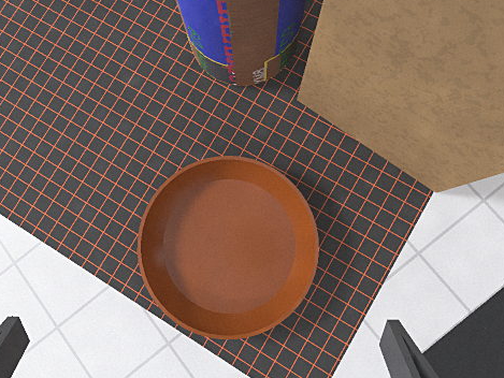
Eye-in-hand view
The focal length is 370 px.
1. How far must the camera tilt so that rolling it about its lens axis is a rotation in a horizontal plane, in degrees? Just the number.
9
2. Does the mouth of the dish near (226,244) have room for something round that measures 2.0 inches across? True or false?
True.
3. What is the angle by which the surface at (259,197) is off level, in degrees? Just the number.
0
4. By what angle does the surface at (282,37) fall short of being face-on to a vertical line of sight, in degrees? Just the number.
90
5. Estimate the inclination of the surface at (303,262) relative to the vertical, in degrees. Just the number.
35
